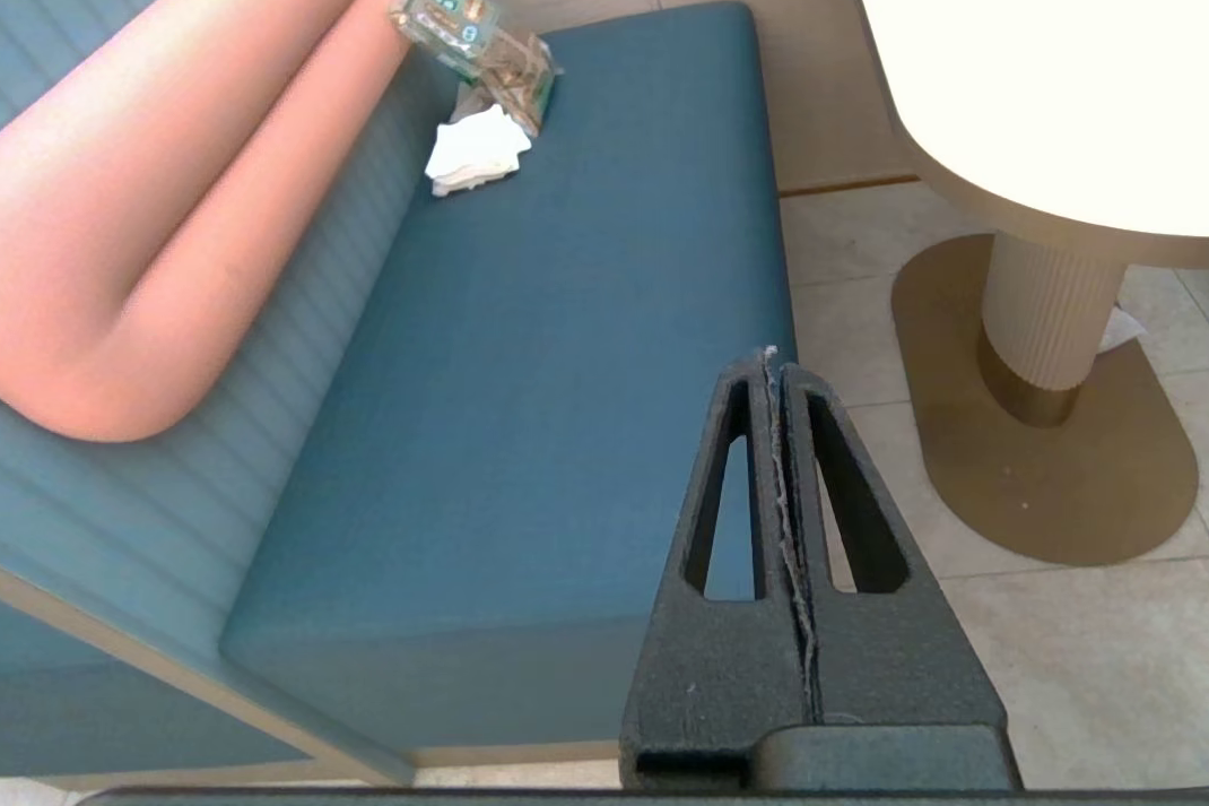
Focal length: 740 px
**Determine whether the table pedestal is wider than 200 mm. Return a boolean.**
true

